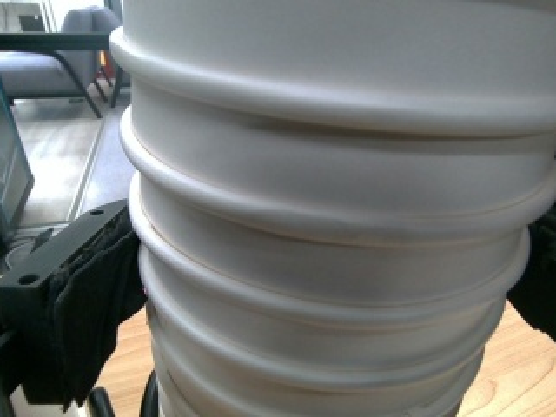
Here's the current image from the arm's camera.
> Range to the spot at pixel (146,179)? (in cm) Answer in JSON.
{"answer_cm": 6.0}
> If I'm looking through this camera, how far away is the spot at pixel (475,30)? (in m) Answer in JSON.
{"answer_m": 0.040}
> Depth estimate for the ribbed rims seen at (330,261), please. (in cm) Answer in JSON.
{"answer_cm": 5.1}
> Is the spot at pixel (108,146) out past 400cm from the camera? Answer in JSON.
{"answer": false}
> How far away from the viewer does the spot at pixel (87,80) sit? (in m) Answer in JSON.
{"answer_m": 3.041}
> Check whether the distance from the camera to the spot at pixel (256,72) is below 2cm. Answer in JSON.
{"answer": false}
